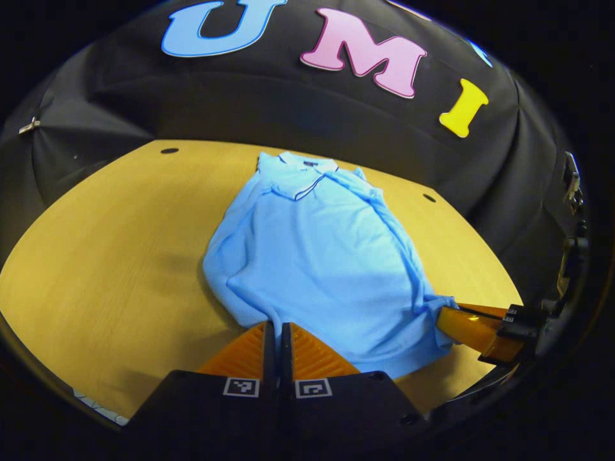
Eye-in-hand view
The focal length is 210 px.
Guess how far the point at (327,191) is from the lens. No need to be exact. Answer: Approximately 40 cm.
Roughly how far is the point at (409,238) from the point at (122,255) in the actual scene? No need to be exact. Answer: Straight line: 42 cm.
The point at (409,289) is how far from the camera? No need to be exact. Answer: Roughly 24 cm.
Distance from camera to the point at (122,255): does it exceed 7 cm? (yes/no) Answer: Yes
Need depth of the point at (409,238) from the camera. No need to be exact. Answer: Approximately 32 cm.
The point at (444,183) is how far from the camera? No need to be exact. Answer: 71 cm from the camera.
